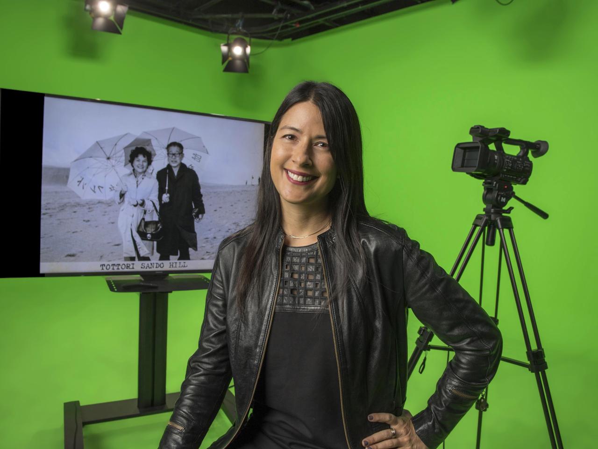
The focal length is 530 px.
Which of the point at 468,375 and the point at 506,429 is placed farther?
the point at 506,429

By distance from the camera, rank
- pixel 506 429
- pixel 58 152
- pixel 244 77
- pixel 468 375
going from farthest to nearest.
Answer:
1. pixel 244 77
2. pixel 506 429
3. pixel 58 152
4. pixel 468 375

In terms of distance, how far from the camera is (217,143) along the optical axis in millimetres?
2729

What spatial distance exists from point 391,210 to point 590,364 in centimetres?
166

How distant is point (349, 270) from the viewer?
1309 mm

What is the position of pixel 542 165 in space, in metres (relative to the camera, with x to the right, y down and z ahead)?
(1.35, -0.33, 2.92)

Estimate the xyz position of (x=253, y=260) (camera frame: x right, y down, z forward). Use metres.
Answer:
(-0.12, 0.10, 1.40)

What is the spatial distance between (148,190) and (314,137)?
4.83ft

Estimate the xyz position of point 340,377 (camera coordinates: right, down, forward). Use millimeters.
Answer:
(98, 361, 1244)

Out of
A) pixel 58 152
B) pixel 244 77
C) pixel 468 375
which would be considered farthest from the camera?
pixel 244 77

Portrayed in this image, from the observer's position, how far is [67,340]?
3615 mm

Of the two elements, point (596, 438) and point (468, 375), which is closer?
point (468, 375)

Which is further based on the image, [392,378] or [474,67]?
[474,67]

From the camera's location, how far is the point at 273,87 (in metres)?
4.79

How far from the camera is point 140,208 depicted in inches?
100

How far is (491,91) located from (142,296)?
2.33m

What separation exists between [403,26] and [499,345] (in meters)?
2.96

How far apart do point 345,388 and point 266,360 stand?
0.21 metres

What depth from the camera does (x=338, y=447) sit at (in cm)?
126

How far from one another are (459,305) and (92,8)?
126 inches

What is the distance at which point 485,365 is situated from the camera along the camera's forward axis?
4.19 feet

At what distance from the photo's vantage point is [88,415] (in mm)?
2738

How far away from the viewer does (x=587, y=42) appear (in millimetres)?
2707
